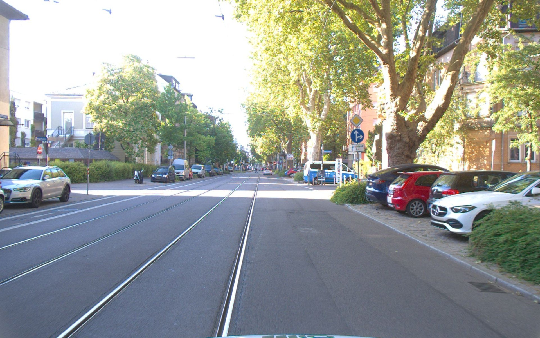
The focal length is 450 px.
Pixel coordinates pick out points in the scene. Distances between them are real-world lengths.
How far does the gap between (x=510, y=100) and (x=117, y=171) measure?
112ft

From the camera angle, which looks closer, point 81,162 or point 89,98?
point 81,162

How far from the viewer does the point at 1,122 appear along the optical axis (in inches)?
972

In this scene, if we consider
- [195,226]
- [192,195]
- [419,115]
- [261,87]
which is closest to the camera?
[195,226]

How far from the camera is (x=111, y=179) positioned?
42441 millimetres

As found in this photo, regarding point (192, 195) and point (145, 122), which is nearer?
point (192, 195)

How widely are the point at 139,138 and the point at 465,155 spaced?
3289 cm

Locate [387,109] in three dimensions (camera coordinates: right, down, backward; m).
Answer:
(4.99, -2.39, -20.08)

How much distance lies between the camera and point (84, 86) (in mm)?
60404

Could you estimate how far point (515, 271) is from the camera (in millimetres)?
6917

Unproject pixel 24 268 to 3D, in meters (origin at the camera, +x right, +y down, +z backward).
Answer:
(-3.85, 1.49, -6.99)

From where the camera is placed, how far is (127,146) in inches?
1963

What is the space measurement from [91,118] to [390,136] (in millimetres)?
47438

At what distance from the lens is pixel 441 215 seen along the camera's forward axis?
401 inches

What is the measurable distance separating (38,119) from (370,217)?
75.4m

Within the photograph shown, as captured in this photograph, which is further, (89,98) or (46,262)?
(89,98)

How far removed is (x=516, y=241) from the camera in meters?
7.09

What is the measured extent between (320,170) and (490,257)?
31.0m

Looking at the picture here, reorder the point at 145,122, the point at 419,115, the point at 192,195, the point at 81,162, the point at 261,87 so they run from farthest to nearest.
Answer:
the point at 145,122 → the point at 261,87 → the point at 81,162 → the point at 192,195 → the point at 419,115

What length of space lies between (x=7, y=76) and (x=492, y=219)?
90.3 ft

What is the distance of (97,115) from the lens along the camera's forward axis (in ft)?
166

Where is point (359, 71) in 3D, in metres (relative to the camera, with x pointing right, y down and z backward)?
(9.81, -10.45, -52.41)

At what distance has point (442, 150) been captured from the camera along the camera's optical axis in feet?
125
